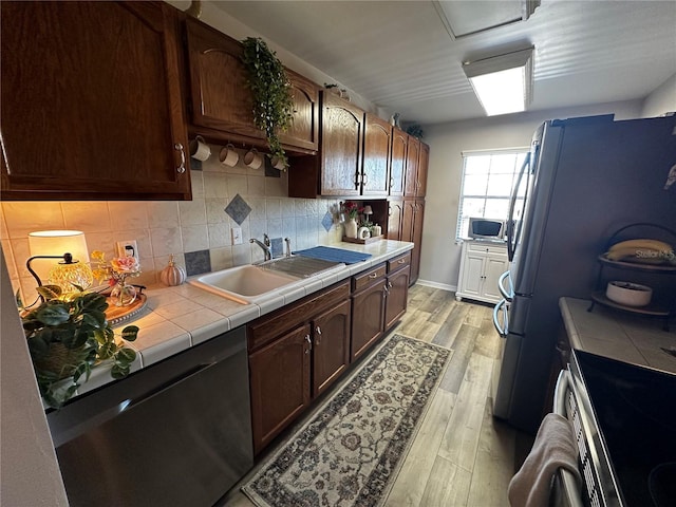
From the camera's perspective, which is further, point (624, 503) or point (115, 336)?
point (115, 336)

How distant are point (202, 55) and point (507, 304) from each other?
221 cm

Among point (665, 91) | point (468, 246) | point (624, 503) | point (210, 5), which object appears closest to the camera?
point (624, 503)

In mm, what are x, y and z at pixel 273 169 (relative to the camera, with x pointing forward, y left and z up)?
(1919, 472, 611)

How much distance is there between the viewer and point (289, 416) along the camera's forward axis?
1508 mm

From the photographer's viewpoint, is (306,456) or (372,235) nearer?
(306,456)

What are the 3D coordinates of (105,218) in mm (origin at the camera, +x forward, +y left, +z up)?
(1186, 1046, 159)

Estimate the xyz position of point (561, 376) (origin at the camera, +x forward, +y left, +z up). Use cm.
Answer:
(94, -80, -44)

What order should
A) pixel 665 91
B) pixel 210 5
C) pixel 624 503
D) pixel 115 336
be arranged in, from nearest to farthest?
pixel 624 503 < pixel 115 336 < pixel 210 5 < pixel 665 91

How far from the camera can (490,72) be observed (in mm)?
1946

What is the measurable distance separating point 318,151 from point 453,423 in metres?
1.99

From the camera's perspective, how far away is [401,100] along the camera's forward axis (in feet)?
9.39

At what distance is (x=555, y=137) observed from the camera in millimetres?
1333

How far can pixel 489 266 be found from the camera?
3350 millimetres

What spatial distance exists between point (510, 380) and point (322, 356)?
45.5 inches

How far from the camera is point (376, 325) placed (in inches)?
92.4

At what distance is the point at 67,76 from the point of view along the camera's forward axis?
0.80m

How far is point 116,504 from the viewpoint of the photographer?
32.3 inches

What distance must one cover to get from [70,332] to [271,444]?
1.27 meters

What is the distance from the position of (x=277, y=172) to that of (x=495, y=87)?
201cm

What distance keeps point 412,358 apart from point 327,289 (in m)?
1.22

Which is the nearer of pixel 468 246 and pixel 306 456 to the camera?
pixel 306 456

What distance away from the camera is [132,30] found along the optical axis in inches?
36.2
